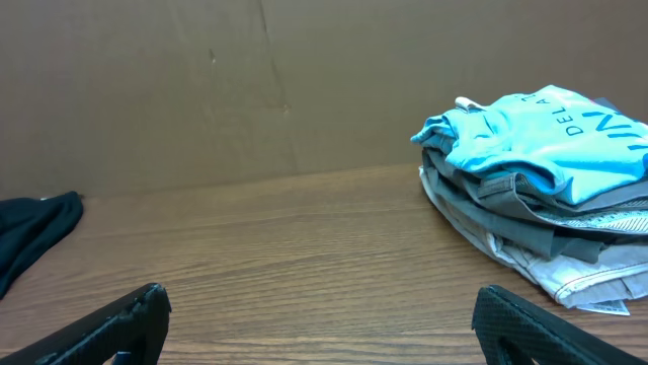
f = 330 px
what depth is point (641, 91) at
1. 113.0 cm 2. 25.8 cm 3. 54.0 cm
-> 3
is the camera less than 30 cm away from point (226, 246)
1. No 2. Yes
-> 1
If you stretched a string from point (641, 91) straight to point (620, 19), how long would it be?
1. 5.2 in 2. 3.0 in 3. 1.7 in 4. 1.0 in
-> 1
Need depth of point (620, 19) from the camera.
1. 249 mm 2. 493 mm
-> 2
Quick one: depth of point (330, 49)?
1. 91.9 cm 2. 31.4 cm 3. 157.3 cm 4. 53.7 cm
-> 4
